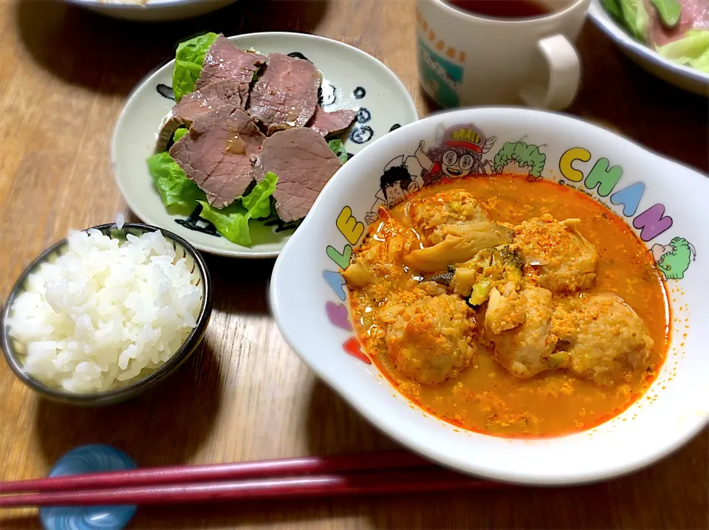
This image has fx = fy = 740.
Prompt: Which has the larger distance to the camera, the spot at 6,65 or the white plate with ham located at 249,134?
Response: spot at 6,65

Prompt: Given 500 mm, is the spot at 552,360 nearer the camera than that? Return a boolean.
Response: true

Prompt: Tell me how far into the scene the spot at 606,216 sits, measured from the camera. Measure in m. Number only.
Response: 0.368

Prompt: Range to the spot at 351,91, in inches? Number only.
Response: 18.6

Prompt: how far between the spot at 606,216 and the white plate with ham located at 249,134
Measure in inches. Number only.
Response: 8.1

